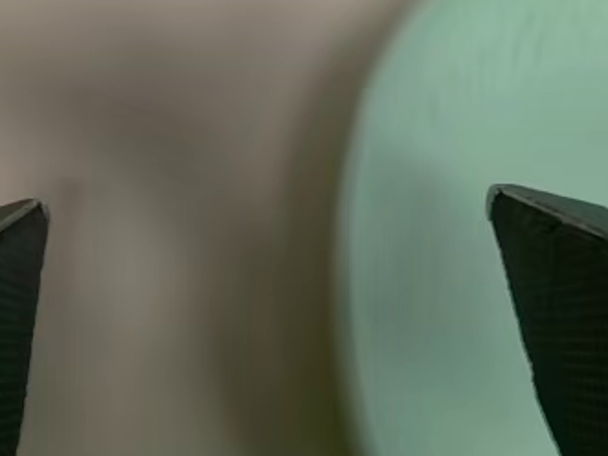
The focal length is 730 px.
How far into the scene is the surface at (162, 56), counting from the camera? Approximately 5.4 inches.
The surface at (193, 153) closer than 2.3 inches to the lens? No.
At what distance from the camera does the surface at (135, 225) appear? Approximately 4.9 inches.
